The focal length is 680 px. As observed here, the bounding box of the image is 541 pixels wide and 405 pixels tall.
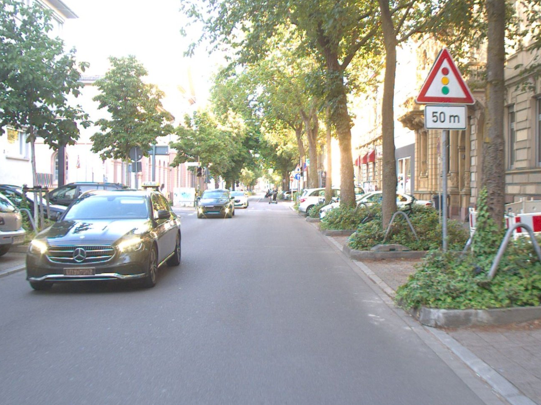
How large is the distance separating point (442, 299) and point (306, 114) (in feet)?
108

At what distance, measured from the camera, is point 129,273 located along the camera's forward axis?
1001 centimetres

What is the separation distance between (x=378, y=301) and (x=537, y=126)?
14270mm

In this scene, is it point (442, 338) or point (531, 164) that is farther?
point (531, 164)

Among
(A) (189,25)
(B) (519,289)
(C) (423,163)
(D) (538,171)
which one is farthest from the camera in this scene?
(C) (423,163)

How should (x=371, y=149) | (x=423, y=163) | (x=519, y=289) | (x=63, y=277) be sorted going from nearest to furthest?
(x=519, y=289) < (x=63, y=277) < (x=423, y=163) < (x=371, y=149)

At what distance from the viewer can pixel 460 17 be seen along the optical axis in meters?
10.9

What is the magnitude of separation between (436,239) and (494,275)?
754cm

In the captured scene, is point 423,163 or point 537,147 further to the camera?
point 423,163

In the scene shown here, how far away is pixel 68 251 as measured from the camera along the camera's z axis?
9.90 meters

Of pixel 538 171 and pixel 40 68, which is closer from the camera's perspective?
pixel 40 68

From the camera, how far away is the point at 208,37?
16121 millimetres

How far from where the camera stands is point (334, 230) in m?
21.9

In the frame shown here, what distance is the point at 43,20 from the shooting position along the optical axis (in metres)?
17.5

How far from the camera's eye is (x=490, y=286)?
25.7ft

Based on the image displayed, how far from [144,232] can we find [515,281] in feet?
18.0

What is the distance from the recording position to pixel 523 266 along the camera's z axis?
8.03 metres

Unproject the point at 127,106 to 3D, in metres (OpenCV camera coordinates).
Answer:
(-6.01, -3.88, 28.91)

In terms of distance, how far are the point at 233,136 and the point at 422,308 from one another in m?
70.2

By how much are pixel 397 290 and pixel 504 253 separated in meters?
2.69

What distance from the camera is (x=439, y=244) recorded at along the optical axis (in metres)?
15.2

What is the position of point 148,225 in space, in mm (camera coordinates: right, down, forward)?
(-1927, 341, 10877)

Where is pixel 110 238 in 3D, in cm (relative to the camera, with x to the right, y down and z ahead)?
(-232, 49, 998)
